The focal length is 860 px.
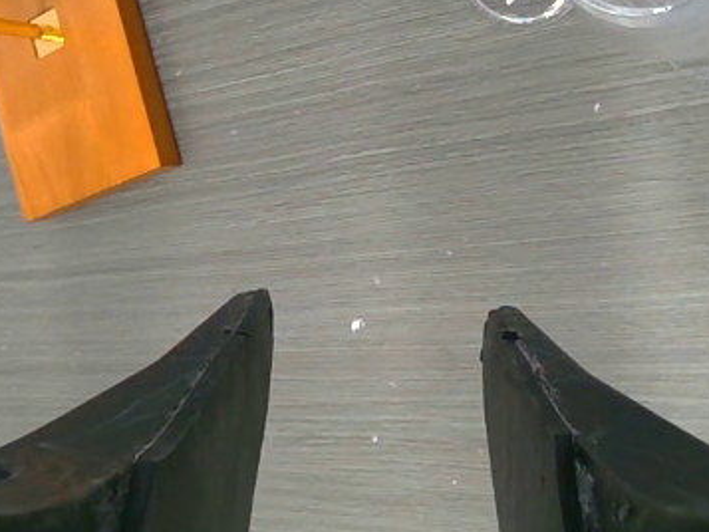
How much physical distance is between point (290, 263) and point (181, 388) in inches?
15.25

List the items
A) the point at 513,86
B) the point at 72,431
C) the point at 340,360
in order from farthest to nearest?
the point at 340,360
the point at 513,86
the point at 72,431

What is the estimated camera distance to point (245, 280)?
50.4cm

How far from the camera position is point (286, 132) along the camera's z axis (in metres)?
0.48

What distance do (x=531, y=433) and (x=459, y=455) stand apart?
365mm

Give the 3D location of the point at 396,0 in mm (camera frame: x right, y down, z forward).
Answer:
(22, -136, 434)

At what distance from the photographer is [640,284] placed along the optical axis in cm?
39.0

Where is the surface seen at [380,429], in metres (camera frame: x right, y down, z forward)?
(0.015, 0.088, 0.471)

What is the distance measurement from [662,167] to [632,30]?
6.94 inches

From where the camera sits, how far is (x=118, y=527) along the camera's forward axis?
0.219ft

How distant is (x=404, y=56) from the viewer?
0.43 metres

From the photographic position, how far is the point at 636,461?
77 millimetres

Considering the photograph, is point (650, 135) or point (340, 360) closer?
point (650, 135)

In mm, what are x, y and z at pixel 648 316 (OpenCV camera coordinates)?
(135, 23, 391)

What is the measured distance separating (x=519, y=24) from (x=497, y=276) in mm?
123

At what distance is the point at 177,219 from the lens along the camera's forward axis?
52.4 cm

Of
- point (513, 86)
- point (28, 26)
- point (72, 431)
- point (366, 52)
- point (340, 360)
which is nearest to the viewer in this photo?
point (72, 431)

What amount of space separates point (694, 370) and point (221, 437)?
32.8 centimetres

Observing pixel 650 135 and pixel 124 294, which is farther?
pixel 124 294

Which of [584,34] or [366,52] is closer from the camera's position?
[584,34]

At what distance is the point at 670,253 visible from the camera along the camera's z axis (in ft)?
1.25

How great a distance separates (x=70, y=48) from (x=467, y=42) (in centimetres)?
25.5

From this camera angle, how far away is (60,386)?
594mm
